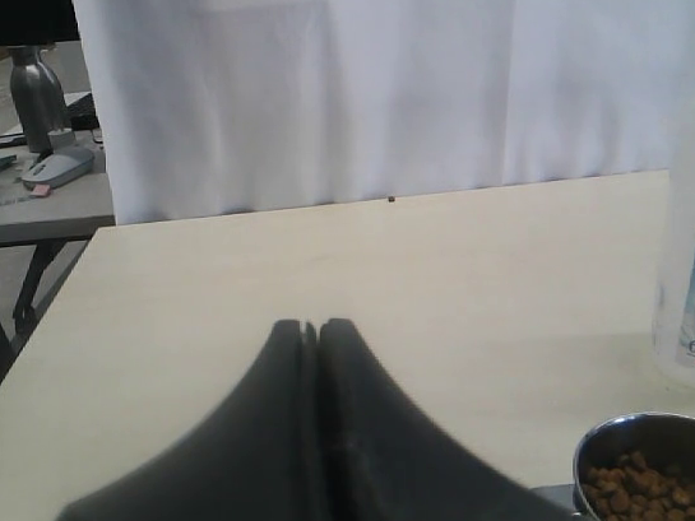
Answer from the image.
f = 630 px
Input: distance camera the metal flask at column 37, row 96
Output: ~94.7 cm
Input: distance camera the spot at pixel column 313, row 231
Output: ~63.9 cm
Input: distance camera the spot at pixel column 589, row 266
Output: ~54.1 cm
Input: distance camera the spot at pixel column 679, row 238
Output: ~37.2 cm
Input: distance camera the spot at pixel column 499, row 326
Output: ~47.8 cm
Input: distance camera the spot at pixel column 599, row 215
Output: ~61.9 cm
